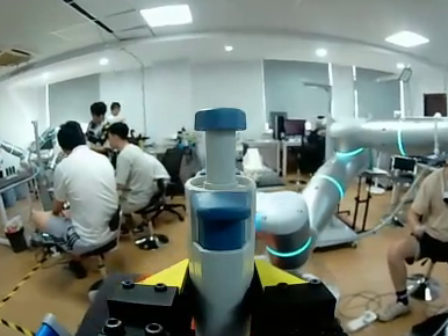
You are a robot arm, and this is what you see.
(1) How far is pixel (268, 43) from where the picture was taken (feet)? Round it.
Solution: 13 feet
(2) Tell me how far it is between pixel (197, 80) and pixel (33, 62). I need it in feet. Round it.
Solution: 11 feet
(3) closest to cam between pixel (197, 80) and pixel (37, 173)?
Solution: pixel (37, 173)
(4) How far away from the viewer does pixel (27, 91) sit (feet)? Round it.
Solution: 14 feet
